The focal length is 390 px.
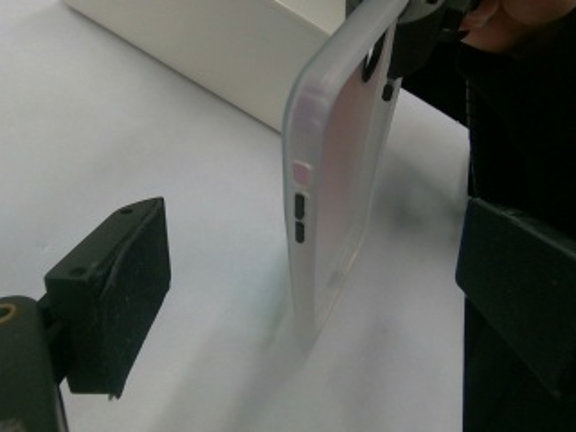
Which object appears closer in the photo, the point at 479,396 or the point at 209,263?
the point at 209,263

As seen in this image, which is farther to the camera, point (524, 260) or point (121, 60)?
point (121, 60)

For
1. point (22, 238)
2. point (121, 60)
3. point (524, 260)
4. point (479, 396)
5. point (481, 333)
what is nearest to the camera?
point (524, 260)

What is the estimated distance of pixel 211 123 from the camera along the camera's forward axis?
296 mm

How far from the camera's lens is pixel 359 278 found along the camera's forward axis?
0.26 m

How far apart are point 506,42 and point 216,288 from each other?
0.715 feet

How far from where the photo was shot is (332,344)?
0.729 feet

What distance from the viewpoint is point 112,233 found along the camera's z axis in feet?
0.26

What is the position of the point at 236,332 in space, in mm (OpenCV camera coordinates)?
(-27, 61, 203)

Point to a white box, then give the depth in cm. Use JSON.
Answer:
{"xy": [225, 45], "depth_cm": 28.3}

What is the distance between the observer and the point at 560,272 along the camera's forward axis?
0.08 metres

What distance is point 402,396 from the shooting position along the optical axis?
0.723 ft

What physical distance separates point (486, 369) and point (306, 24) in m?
0.25

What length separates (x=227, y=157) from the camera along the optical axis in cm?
28.0

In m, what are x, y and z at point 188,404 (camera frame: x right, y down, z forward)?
(-0.045, 0.085, 0.173)

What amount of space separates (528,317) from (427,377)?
0.17m

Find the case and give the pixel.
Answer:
[333, 170]

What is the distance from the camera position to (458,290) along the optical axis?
294 millimetres

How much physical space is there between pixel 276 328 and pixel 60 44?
260 millimetres
